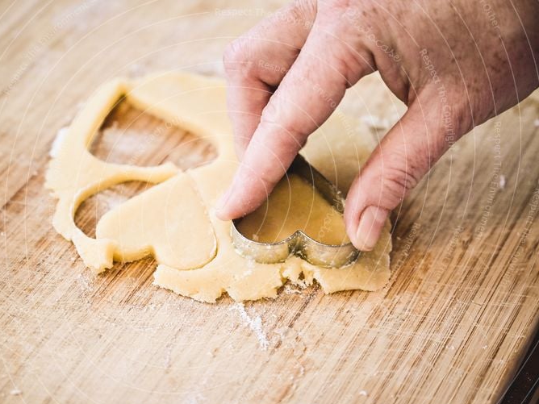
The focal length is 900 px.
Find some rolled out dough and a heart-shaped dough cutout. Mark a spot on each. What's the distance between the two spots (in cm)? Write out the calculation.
Rolled out dough: pixel (194, 196), depth ≈ 42.9 cm
Heart-shaped dough cutout: pixel (162, 226), depth ≈ 41.9 cm
Difference in the image plane ≈ 2.0 cm
Depth difference = 42.9 - 41.9 = 1.0 cm
Distance = √(difference in the image plane² + depth difference²) = √(2.0² + 1.0²) = 2.2 cm
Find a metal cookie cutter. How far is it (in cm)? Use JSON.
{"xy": [300, 237], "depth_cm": 40.0}
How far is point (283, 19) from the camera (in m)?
0.406
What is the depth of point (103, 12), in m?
0.533
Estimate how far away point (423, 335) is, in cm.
39.6
